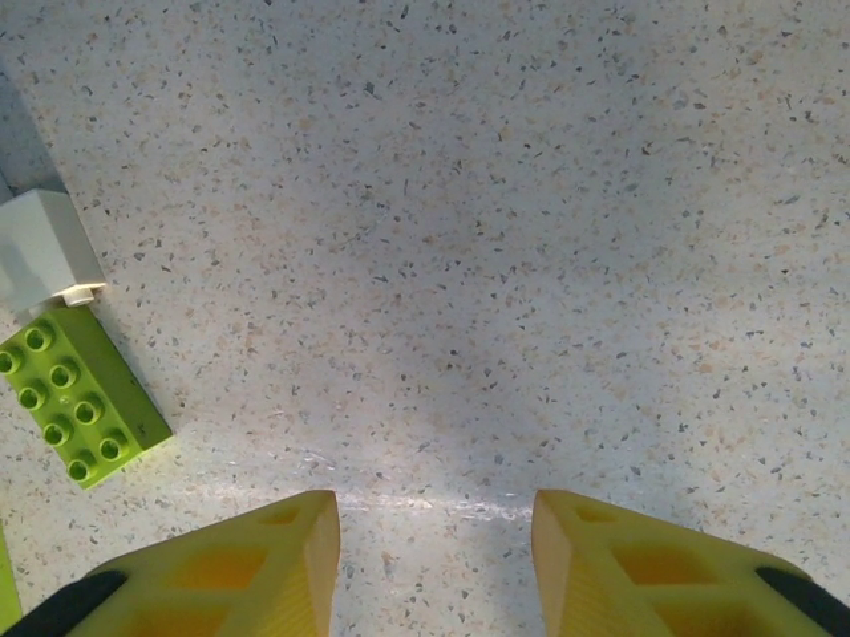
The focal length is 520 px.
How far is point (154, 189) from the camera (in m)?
0.199
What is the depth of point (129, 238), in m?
0.202
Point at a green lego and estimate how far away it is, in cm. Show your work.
Location: (63, 365)
Edges: (32, 322), (125, 462)
Span in the image = sqrt((125 - 32)^2 + (462 - 322)^2) = 168 px
Actual span ≈ 6.0 cm
Depth = focal length * actual span / span in the image = 520 * 6.0 / 168 = 18.6 cm
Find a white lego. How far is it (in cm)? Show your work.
Location: (48, 262)
Edges: (39, 191), (53, 300)
Span in the image = sqrt((53 - 39)^2 + (300 - 191)^2) = 110 px
Actual span ≈ 4.0 cm
Depth = focal length * actual span / span in the image = 520 * 4.0 / 110 = 18.9 cm
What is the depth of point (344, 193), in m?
0.191
